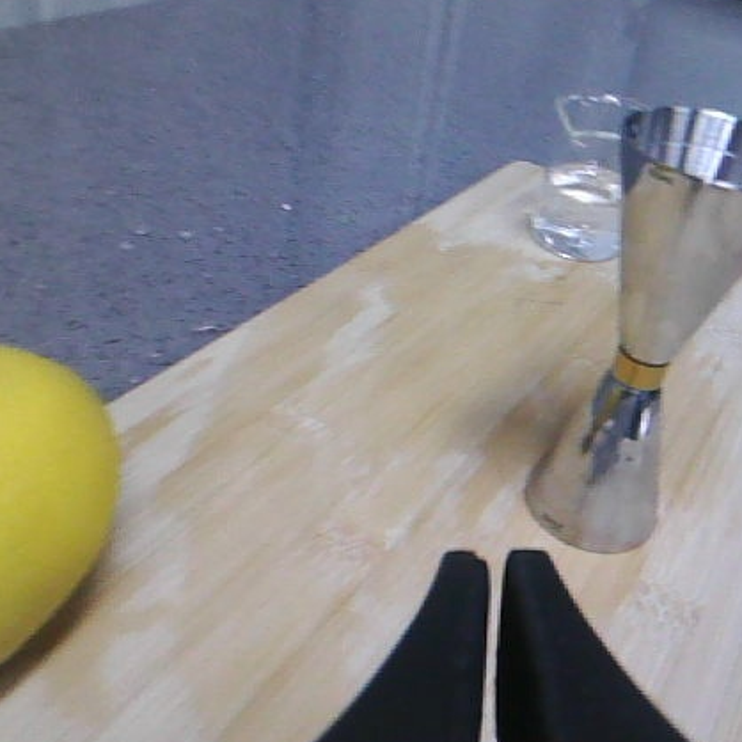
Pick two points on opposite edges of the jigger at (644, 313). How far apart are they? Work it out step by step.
True span: about 12.3 cm
Opposite edges: (543, 526), (737, 117)
Span in the image = sqrt((737 - 543)^2 + (526 - 117)^2) = 453 px
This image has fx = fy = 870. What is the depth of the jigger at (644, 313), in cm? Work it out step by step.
Distance from the camera = focal length * true span / span in the image = 870 * 12.3 / 453 = 23.6 cm
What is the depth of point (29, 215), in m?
0.371
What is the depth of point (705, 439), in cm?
30.2
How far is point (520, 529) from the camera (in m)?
0.251
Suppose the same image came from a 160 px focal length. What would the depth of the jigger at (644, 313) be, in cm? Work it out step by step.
Distance from the camera = focal length * true span / span in the image = 160 * 12.3 / 453 = 4.3 cm
